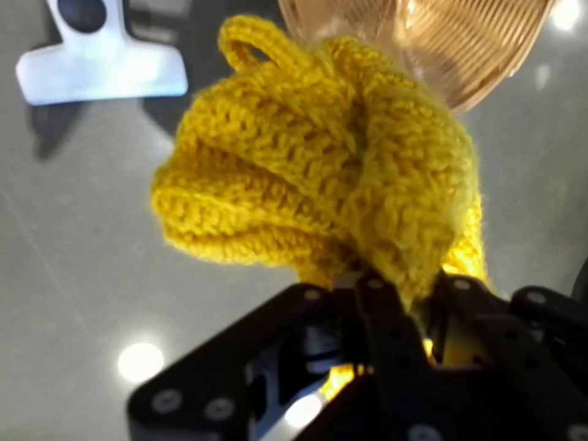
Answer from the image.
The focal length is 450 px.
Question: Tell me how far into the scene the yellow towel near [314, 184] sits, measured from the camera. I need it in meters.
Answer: Its depth is about 0.144 m.

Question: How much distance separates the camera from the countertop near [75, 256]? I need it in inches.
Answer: Maybe 12.0 in.

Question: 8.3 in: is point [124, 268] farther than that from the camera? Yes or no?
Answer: Yes.

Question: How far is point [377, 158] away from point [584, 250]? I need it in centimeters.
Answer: Estimated: 30.6 cm.

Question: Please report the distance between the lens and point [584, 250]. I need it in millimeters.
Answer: Estimated at 354 mm.

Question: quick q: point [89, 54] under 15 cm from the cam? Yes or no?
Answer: No.

